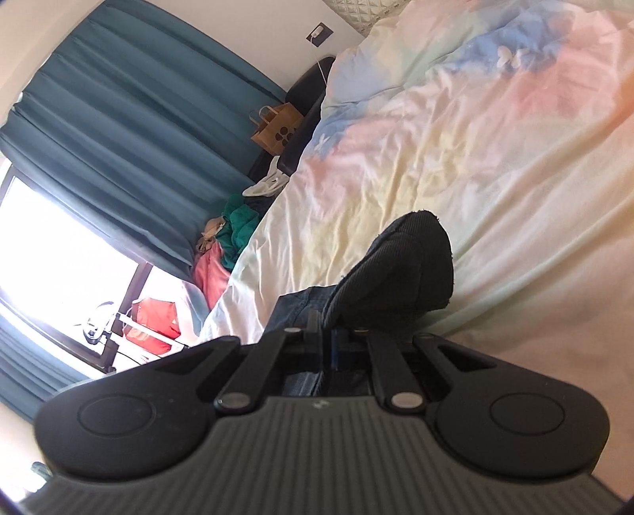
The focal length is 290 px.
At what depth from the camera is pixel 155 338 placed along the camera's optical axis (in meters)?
1.343

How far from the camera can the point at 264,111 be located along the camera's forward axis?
1.615m

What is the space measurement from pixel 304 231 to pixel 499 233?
451mm

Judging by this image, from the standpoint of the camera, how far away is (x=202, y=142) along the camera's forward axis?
1.659m

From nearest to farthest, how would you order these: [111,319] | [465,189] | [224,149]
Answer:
[465,189] < [111,319] < [224,149]

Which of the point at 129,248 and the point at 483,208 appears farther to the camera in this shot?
the point at 129,248

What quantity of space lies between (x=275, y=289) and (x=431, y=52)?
652 millimetres

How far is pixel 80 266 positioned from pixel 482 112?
88.76 inches

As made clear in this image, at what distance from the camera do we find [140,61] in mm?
1402

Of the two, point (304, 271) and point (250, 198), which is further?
point (250, 198)

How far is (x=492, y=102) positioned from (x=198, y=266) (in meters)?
1.534

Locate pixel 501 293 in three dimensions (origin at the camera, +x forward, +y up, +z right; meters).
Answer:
(0.241, -0.047, 0.170)

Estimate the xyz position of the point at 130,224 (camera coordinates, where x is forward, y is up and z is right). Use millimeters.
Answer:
(1414, 113, -1083)

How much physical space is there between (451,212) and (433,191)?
0.209 feet

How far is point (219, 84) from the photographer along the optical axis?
5.611ft

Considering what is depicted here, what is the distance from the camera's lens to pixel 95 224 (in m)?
1.320

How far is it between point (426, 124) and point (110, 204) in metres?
1.680

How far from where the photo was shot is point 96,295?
158.8cm

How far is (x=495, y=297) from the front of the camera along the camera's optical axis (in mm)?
245

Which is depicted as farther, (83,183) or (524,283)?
(83,183)

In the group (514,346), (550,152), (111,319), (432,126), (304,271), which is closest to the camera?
(514,346)

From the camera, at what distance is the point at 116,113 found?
1.391 metres

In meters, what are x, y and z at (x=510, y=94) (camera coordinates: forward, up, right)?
(0.324, 0.218, 0.273)
